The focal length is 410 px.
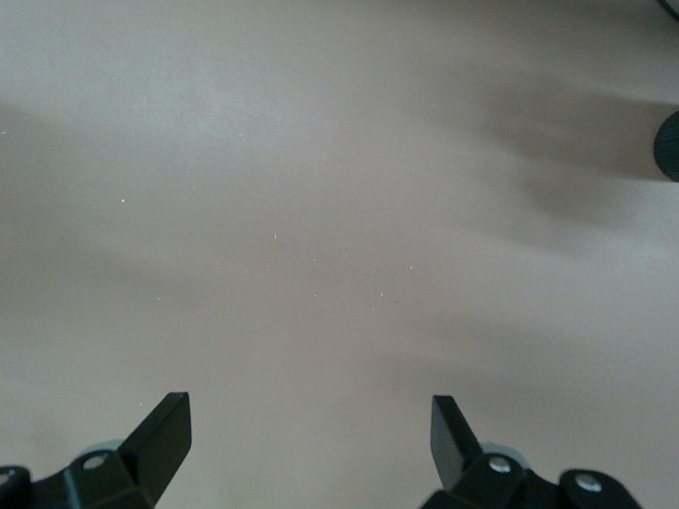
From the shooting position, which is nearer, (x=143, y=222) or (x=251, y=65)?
(x=251, y=65)

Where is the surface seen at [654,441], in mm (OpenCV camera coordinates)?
(451, 269, 589)

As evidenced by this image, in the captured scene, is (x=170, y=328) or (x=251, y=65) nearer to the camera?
(x=251, y=65)

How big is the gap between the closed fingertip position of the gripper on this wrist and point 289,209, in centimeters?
42.4

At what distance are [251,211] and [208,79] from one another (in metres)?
0.184

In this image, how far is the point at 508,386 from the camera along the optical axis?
1.931 feet

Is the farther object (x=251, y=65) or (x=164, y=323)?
(x=164, y=323)

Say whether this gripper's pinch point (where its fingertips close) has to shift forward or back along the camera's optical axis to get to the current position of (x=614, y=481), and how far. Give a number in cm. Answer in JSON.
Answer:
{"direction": "back", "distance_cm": 6.6}

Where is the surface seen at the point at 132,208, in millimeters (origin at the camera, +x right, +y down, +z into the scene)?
(-296, -67, 576)

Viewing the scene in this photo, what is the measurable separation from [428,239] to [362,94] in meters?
0.210

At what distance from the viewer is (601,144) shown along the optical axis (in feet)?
1.734

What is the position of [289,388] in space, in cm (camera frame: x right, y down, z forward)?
(-7.9, 19.7, 60.8)

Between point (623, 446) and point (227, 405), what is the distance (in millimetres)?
586

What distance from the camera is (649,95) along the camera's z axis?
0.516 m

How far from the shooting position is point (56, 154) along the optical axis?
22.41 inches

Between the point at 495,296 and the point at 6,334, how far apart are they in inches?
28.60

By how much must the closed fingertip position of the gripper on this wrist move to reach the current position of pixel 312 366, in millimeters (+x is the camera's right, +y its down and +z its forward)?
(-33, 102, 437)

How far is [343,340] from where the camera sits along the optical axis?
591mm

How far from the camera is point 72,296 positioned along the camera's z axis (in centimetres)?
60.2

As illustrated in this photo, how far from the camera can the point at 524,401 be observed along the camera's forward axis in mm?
591

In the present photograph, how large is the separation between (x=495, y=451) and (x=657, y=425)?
231 mm

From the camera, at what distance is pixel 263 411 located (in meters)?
0.616

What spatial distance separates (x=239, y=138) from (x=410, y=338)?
1.197 feet

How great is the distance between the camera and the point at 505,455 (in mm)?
108

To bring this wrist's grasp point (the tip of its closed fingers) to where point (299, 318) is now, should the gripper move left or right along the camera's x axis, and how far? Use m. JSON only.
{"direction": "left", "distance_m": 0.050}
